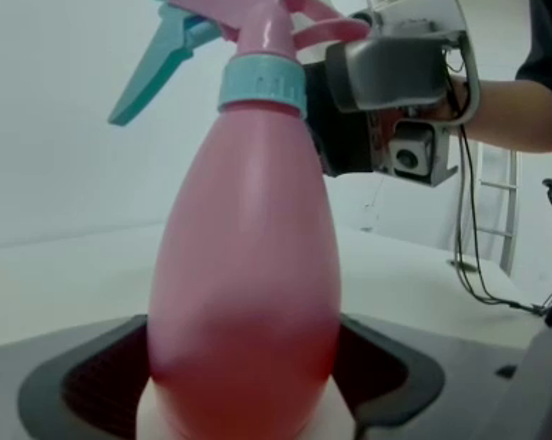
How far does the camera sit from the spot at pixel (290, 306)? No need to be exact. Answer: 7 centimetres
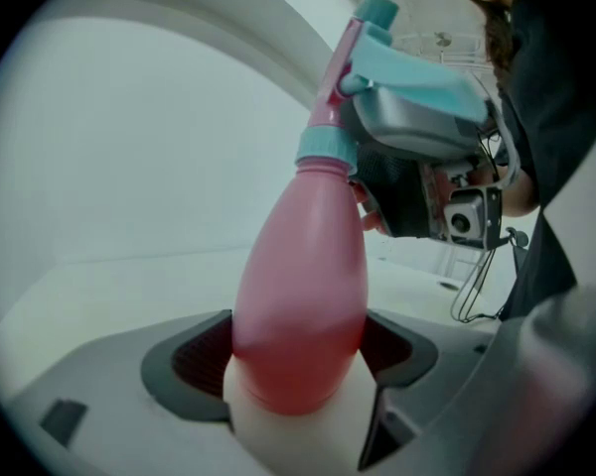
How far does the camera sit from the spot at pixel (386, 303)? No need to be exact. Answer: 22 centimetres
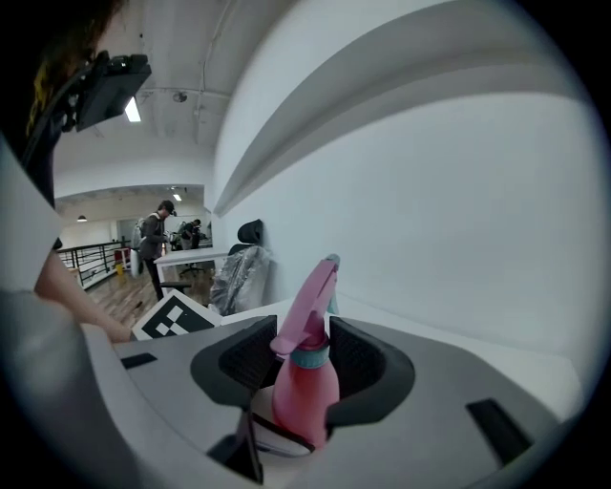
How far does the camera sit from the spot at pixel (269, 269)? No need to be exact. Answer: 97 centimetres
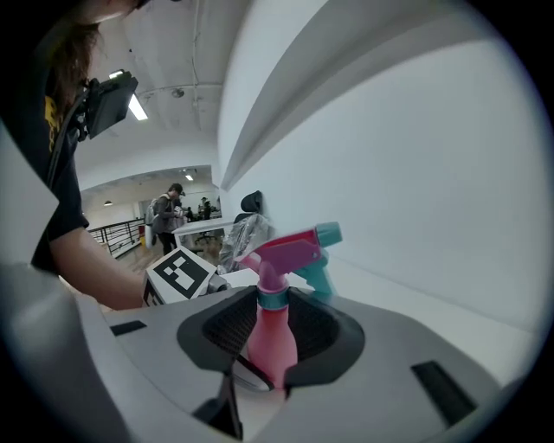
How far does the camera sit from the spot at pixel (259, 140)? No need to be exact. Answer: 88 centimetres
